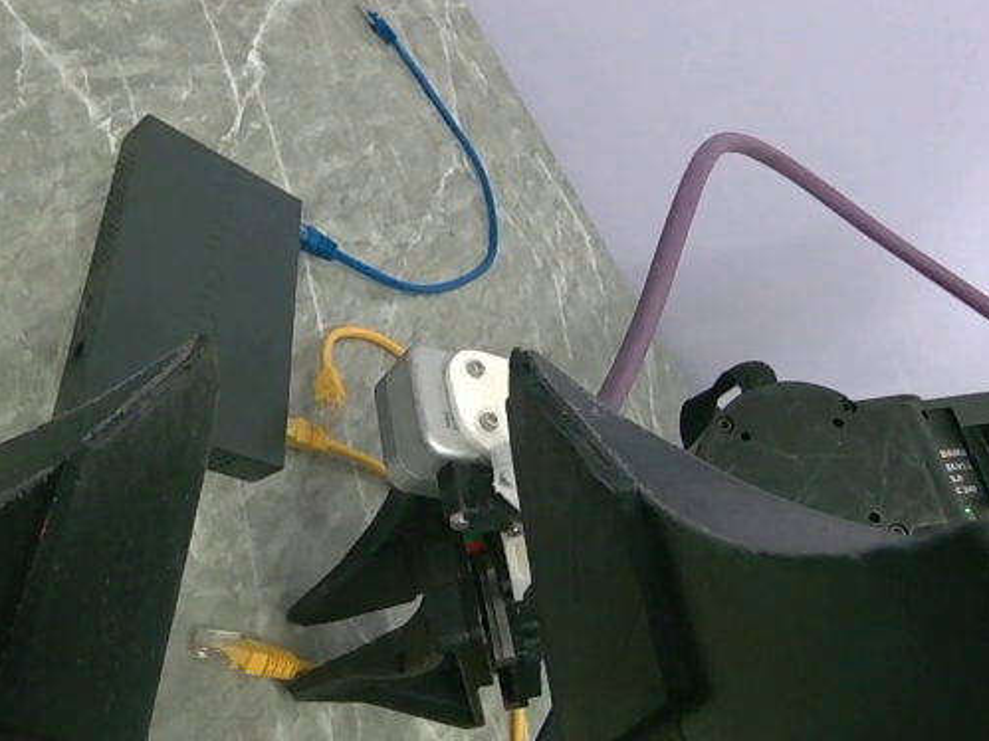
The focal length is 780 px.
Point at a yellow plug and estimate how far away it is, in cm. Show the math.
Pixel: (250, 656)
Endpoints: (192, 637), (299, 673)
Size in pixels = sqrt((299 - 192)**2 + (673 - 637)**2) = 113 px
True size ~ 4.7 cm
Depth = focal length * true size / size in pixels = 780 * 4.7 / 113 = 32.4 cm
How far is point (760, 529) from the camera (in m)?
0.065
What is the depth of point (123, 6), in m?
0.441
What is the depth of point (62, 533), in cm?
8.2
